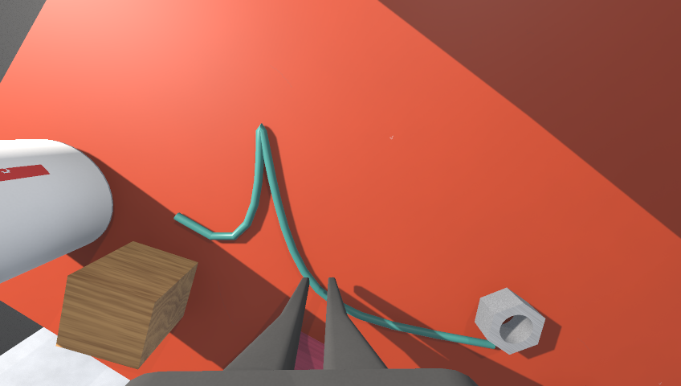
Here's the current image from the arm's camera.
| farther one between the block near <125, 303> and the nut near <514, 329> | The nut |
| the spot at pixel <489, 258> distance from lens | 17.5 centimetres |
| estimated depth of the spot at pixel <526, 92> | 15.2 centimetres |
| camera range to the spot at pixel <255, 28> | 14.5 centimetres |
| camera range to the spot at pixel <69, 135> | 15.6 centimetres |
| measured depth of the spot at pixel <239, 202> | 16.6 centimetres |
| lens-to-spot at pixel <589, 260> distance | 17.5 centimetres |
